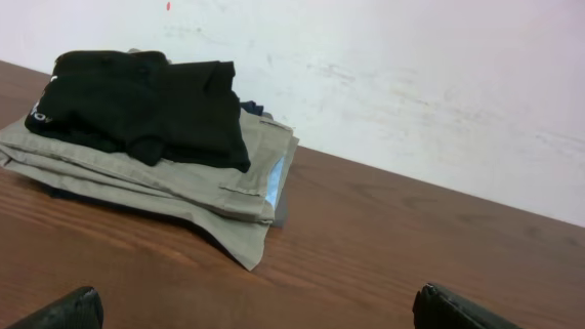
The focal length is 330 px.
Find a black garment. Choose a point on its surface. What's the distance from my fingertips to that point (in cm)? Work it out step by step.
Where the fingertips would meet: at (256, 302), depth ≈ 9.5 cm
Black garment: at (128, 103), depth ≈ 33.0 cm
Ahead = object depth - fingertip depth = 33.0 - 9.5 = 23.5 cm
Right of the fingertips ≈ -13.0 cm
Down from the fingertips ≈ -11.5 cm
Total distance = sqrt(ahead^2 + right^2 + down^2) = sqrt(23.5^2 + (-13.0)^2 + (-11.5)^2) = 29.2 cm
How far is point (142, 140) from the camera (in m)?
0.322
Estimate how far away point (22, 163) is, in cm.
30.4
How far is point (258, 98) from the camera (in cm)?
56.9
